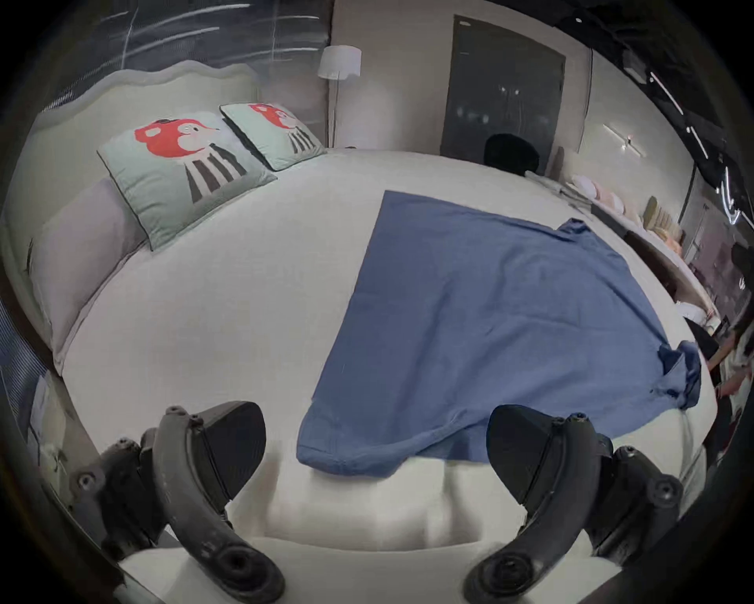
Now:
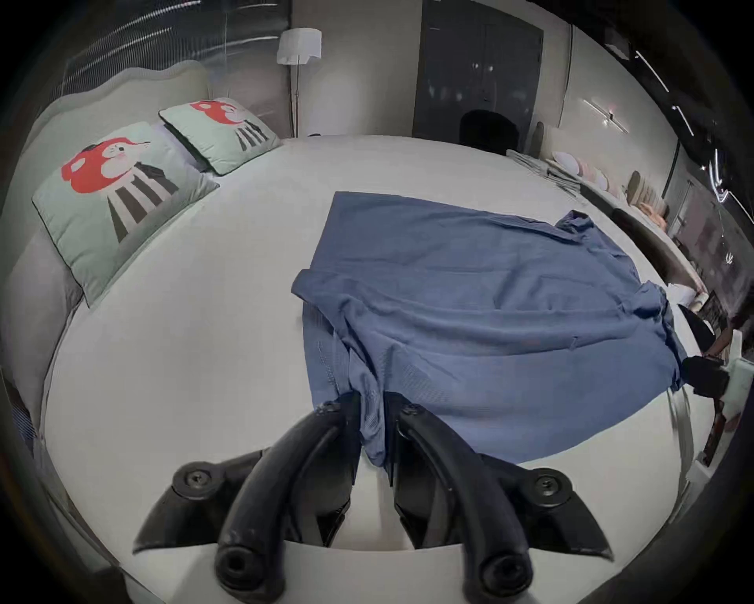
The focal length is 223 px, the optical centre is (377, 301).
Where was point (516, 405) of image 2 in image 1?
[516, 313]
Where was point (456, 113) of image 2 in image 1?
[482, 136]
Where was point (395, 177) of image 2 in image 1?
[428, 185]
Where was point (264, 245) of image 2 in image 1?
[334, 217]
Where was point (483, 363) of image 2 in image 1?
[492, 287]
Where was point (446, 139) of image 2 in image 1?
[471, 160]
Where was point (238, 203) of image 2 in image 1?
[301, 190]
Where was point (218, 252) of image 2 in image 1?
[294, 218]
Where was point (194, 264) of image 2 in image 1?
[272, 224]
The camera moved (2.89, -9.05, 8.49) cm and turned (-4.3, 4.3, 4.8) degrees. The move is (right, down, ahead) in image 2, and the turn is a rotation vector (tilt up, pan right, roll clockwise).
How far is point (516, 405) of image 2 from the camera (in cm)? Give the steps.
Same point in image 1: (516, 313)
Lens distortion: too large to triangulate
Depth ≈ 13.1 cm
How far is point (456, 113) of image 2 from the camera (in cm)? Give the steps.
Same point in image 1: (482, 136)
Lens distortion: too large to triangulate
Depth ≈ 182.0 cm
